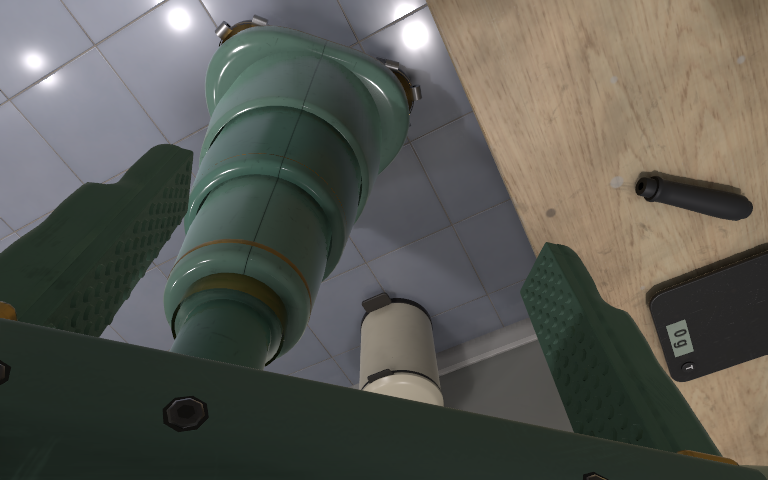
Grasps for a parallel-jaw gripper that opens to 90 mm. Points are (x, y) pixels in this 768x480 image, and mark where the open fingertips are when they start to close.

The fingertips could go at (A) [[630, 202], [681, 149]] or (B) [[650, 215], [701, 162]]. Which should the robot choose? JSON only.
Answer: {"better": "B", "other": "off_balance"}

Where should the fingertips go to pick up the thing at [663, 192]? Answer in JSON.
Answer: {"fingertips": [[679, 213], [701, 174]]}

